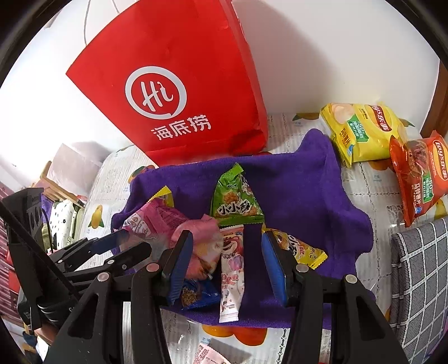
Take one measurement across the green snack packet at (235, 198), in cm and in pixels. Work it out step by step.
Physical size ~ 5.8 cm
Edge pixels: (210, 210), (252, 191)
Apparent size = sqrt((252 - 210)**2 + (210 - 191)**2) = 46 px
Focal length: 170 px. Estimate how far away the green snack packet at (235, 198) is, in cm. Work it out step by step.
Depth = focal length * physical size / apparent size = 170 * 5.8 / 46 = 21.4 cm
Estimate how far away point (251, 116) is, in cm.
20.1
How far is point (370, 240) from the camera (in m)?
0.125
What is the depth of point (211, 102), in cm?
18.4
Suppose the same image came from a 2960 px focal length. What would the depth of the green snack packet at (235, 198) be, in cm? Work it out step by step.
Depth = focal length * physical size / apparent size = 2960 * 5.8 / 46 = 373.2 cm
